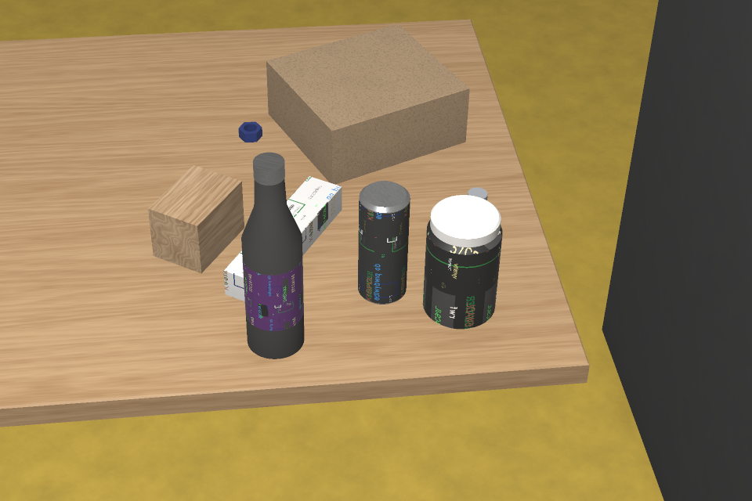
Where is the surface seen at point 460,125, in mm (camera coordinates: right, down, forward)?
(105, -155, 1684)

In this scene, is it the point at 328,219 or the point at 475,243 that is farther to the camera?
the point at 328,219

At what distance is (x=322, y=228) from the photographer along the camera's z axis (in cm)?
155.8

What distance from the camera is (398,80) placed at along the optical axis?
1665 millimetres

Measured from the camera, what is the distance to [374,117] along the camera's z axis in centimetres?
160.3

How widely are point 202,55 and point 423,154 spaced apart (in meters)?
0.37

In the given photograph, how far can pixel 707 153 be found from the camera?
1811 millimetres

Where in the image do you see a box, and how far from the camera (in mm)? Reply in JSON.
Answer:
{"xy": [366, 102], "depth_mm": 1625}

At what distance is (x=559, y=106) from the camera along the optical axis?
2.93 metres

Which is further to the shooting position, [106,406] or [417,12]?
[417,12]

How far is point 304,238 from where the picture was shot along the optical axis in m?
1.52

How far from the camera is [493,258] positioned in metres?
1.39

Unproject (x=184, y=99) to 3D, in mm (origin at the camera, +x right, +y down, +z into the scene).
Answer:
(-250, -197, 1768)

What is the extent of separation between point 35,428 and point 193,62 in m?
0.71

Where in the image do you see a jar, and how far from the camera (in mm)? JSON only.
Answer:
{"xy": [462, 261], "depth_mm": 1375}

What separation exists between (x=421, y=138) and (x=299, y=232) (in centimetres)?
37.4

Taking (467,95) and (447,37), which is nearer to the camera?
(467,95)

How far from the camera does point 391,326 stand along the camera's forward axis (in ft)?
4.74

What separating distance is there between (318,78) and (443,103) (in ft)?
0.52
